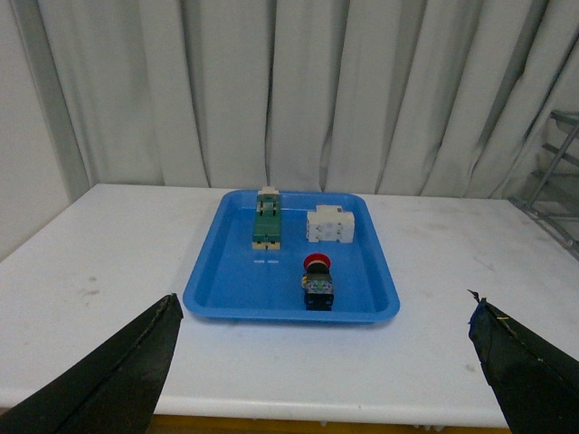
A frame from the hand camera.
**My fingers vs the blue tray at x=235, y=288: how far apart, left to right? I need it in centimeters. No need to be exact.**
left by 8 cm

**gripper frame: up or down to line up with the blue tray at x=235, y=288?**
down

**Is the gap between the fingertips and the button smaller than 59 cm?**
yes

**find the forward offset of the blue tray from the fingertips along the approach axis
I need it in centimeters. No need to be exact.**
about 30 cm

